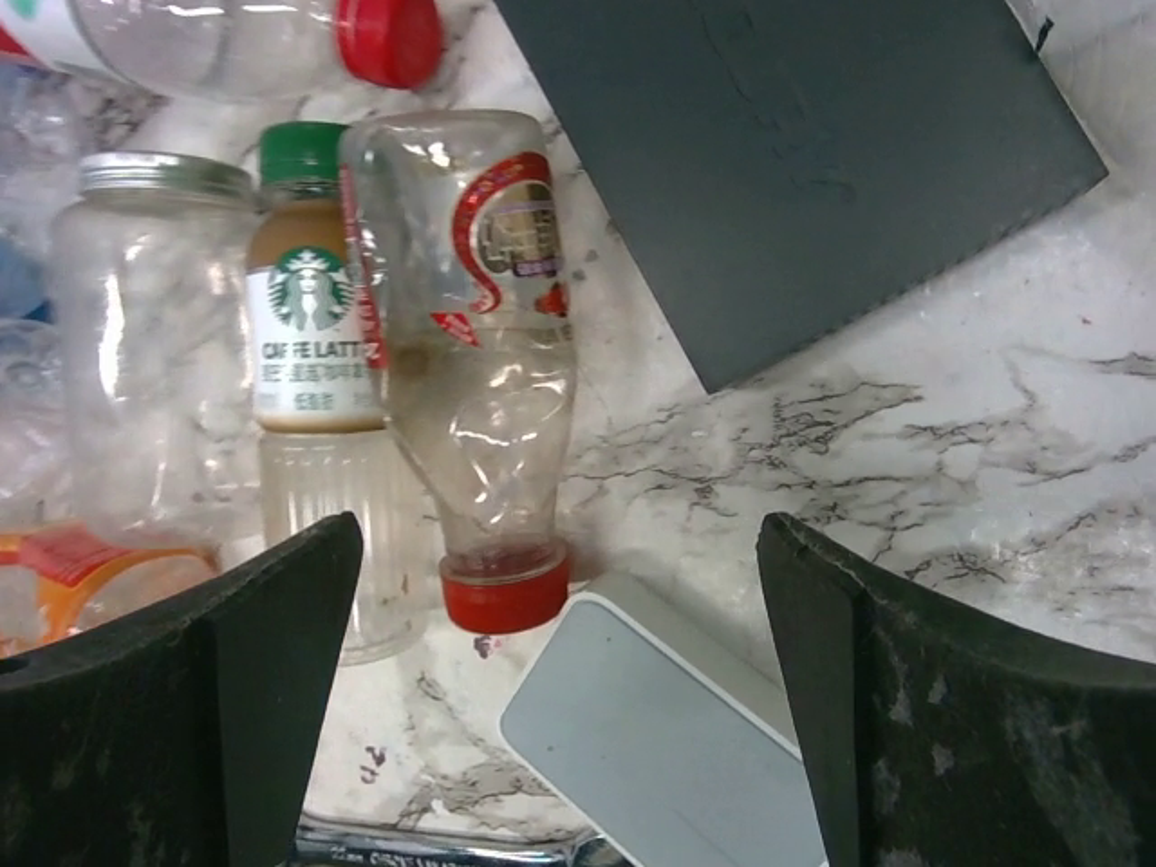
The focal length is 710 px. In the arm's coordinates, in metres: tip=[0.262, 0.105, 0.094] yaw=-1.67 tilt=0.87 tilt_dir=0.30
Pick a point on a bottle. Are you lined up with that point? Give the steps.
Bottle: pixel (452, 194)
Going straight down, the gripper lands at: (675, 477)
Offset right in the image ≈ -0.039 m
Offset up in the image ≈ 0.080 m
Image right, in the arm's axes = (cos(yaw), sin(yaw)) = (cos(-1.67), sin(-1.67)) = (-0.099, -0.995)
Image up, in the arm's axes = (-sin(yaw), cos(yaw)) = (0.995, -0.099)
Move = offset right × image right + offset up × image up = -0.039 × (-0.099, -0.995) + 0.080 × (0.995, -0.099) = (0.083, 0.031) m
New position = tip + move = (0.262, 0.105) + (0.083, 0.031) = (0.345, 0.136) m
Distance to move = √(0.083² + 0.031²) = 0.089 m
Lined up (within 0.02 m)? 0.089 ≥ 0.02, so no
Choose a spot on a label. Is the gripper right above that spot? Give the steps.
Label: pixel (315, 387)
Going straight down, the gripper lands at: (675, 477)
Offset right in the image ≈ -0.095 m
Offset up in the image ≈ 0.031 m
Image right, in the arm's axes = (cos(yaw), sin(yaw)) = (cos(-1.67), sin(-1.67)) = (-0.099, -0.995)
Image up, in the arm's axes = (-sin(yaw), cos(yaw)) = (0.995, -0.099)
Move = offset right × image right + offset up × image up = -0.095 × (-0.099, -0.995) + 0.031 × (0.995, -0.099) = (0.040, 0.091) m
New position = tip + move = (0.262, 0.105) + (0.040, 0.091) = (0.302, 0.196) m
Distance to move = √(0.040² + 0.091²) = 0.099 m
Lined up (within 0.02 m)? 0.099 ≥ 0.02, so no
